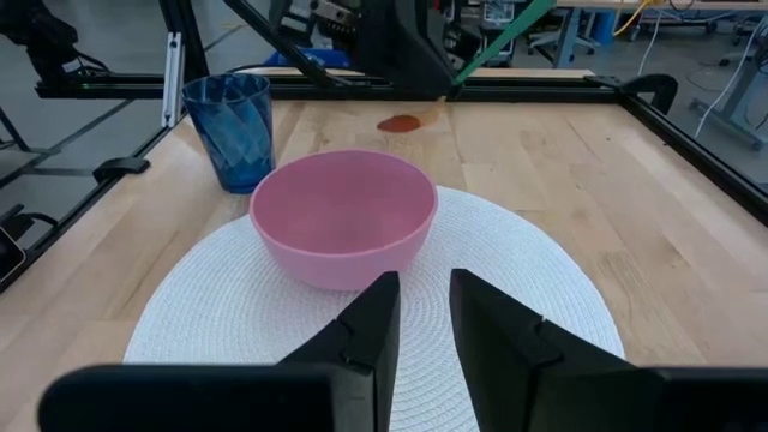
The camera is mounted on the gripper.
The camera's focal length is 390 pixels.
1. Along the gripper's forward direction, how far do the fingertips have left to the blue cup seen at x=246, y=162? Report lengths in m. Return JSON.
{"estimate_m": 0.321}
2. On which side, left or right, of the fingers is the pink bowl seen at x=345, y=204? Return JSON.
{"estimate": "left"}
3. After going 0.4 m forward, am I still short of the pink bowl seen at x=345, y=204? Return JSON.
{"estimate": false}
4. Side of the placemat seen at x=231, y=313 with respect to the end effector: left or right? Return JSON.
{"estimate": "left"}
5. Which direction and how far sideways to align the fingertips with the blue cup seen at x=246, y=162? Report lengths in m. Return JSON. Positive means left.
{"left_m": 0.162}
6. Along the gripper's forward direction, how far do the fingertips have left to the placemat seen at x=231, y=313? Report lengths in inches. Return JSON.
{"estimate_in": 6.5}
